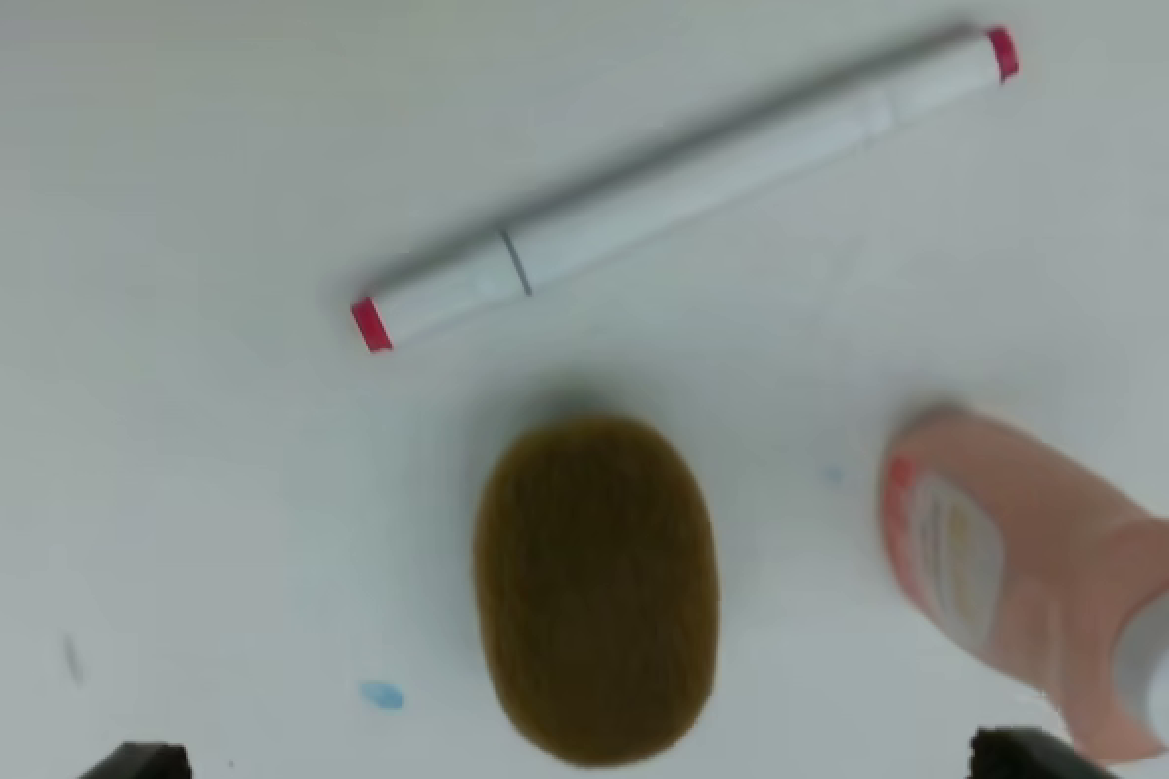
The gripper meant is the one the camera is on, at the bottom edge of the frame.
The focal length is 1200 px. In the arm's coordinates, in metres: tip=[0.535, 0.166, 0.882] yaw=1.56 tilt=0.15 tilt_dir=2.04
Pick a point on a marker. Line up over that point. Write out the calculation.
Marker: at (675, 182)
Going straight down, the gripper lands at: (463, 390)
Error right in the image: about 0.046 m
Error up in the image: about 0.045 m
Image right, in the arm's axes = (cos(yaw), sin(yaw)) = (cos(1.56), sin(1.56)) = (0.011, 1.000)
Image up, in the arm's axes = (-sin(yaw), cos(yaw)) = (-1.000, 0.011)
Move = error right * image right + error up * image up = 0.046 * (0.011, 1.000) + 0.045 * (-1.000, 0.011) = (-0.044, 0.046) m
Goal = tip + move = (0.535, 0.166) + (-0.044, 0.046) = (0.491, 0.212) m
Length of the move = sqrt((-0.044)^2 + 0.046^2) = 0.064 m
Lined up to begin with (within 0.02 m)? 0.064 >= 0.02, so no
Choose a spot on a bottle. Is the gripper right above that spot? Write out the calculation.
Bottle: at (1021, 594)
Going straight down, the gripper lands at: (463, 390)
Error right in the image: about 0.100 m
Error up in the image: about -0.028 m
Image right, in the arm's axes = (cos(yaw), sin(yaw)) = (cos(1.56), sin(1.56)) = (0.011, 1.000)
Image up, in the arm's axes = (-sin(yaw), cos(yaw)) = (-1.000, 0.011)
Move = error right * image right + error up * image up = 0.100 * (0.011, 1.000) + (-0.028) * (-1.000, 0.011) = (0.029, 0.100) m
Goal = tip + move = (0.535, 0.166) + (0.029, 0.100) = (0.564, 0.266) m
Length of the move = sqrt(0.029^2 + 0.100^2) = 0.104 m
Lined up (within 0.02 m)? 0.104 >= 0.02, so no
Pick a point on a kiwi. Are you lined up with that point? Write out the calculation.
Kiwi: at (596, 588)
Going straight down, the gripper lands at: (463, 390)
Error right in the image: about 0.023 m
Error up in the image: about -0.033 m
Image right, in the arm's axes = (cos(yaw), sin(yaw)) = (cos(1.56), sin(1.56)) = (0.011, 1.000)
Image up, in the arm's axes = (-sin(yaw), cos(yaw)) = (-1.000, 0.011)
Move = error right * image right + error up * image up = 0.023 * (0.011, 1.000) + (-0.033) * (-1.000, 0.011) = (0.033, 0.023) m
Goal = tip + move = (0.535, 0.166) + (0.033, 0.023) = (0.568, 0.189) m
Length of the move = sqrt(0.033^2 + 0.023^2) = 0.040 m
Lined up (within 0.02 m)? 0.040 >= 0.02, so no
